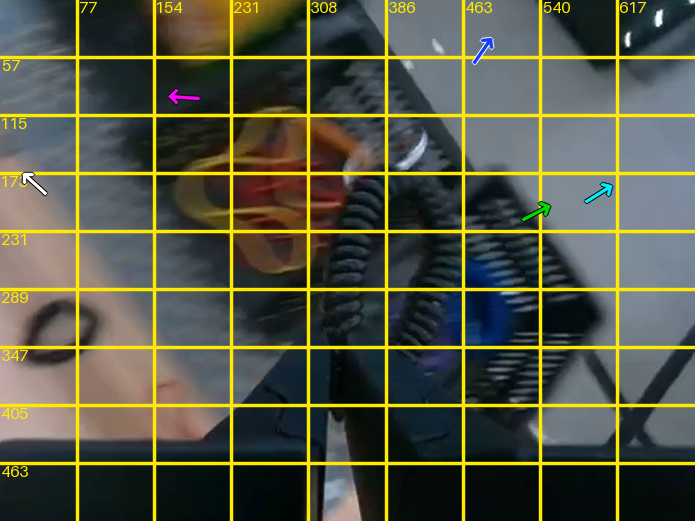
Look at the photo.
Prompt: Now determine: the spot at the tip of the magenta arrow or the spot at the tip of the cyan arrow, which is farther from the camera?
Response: the spot at the tip of the cyan arrow

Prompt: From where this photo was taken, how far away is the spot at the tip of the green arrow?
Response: 186.2 centimeters

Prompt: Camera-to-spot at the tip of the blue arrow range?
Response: 194.3 centimeters

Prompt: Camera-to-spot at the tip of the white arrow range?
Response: 33.6 centimeters

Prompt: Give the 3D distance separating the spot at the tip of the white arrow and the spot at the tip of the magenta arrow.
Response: 16.5 centimeters

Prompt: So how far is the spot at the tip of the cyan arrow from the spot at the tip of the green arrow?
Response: 38.2 centimeters

